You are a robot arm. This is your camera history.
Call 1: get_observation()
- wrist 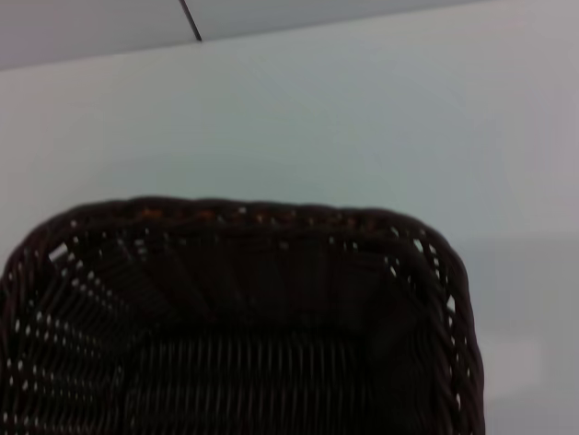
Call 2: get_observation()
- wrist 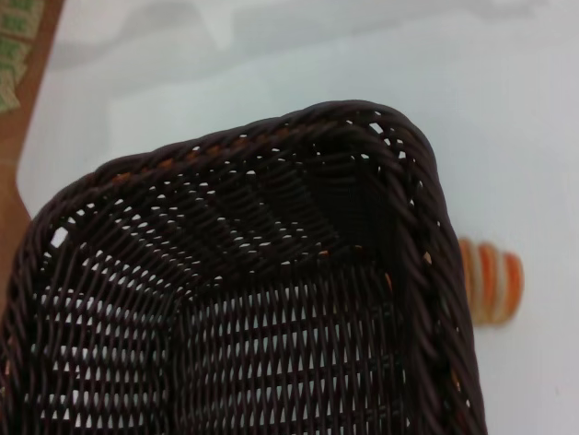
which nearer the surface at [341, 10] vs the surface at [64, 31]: surface at [341, 10]
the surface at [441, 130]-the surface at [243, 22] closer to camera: surface at [441, 130]
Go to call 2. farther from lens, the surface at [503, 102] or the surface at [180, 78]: surface at [180, 78]
